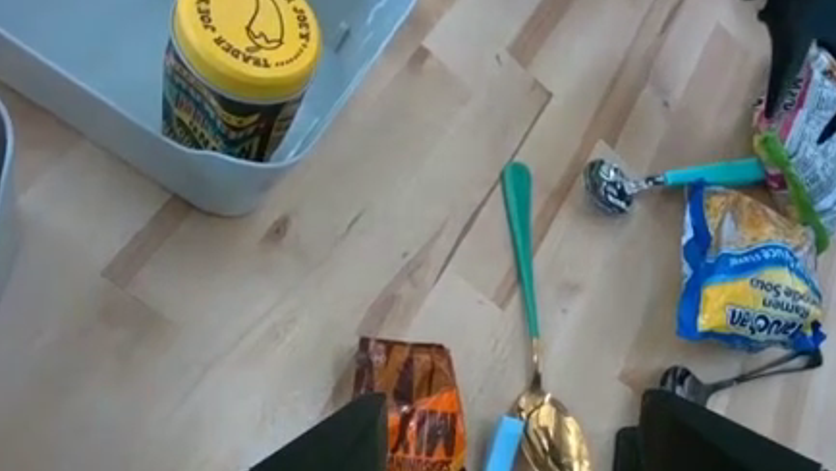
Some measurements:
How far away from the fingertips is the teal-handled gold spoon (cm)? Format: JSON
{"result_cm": 23.5}
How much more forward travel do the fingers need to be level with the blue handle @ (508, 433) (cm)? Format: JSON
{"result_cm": 19.1}
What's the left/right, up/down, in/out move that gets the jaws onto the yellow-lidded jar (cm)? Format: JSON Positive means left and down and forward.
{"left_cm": 8.2, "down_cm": -6.8, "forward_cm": 13.1}
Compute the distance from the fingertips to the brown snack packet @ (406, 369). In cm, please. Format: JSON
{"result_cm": 18.5}
